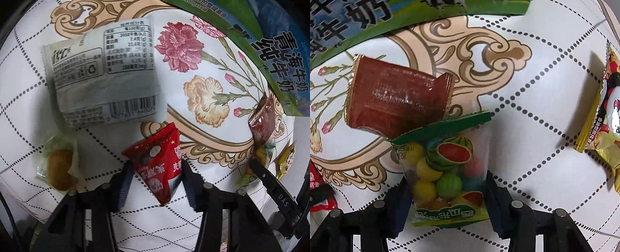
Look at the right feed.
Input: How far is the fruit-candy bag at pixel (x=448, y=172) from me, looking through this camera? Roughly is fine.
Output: Roughly 4 inches.
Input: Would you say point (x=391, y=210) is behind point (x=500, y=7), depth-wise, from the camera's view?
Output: no
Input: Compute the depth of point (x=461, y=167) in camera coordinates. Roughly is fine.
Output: The depth is 4 inches.
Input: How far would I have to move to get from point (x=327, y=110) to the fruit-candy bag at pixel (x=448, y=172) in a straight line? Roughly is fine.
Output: The distance is about 6 inches.
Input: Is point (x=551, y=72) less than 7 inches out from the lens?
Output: yes
